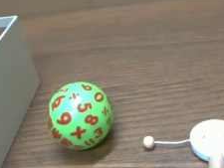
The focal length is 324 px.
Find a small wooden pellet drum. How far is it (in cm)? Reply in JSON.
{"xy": [218, 152], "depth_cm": 28.9}
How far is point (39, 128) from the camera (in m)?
0.37
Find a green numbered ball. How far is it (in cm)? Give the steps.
Position in the image: (80, 116)
Edges: (80, 81), (80, 149)
Size in pixels = 149 - 81 = 68 px
Actual size ≈ 6.3 cm
Distance = focal length · actual size / size in pixels = 324 · 6.3 / 68 = 30.0 cm
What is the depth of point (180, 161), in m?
0.30
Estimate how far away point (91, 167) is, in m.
0.31
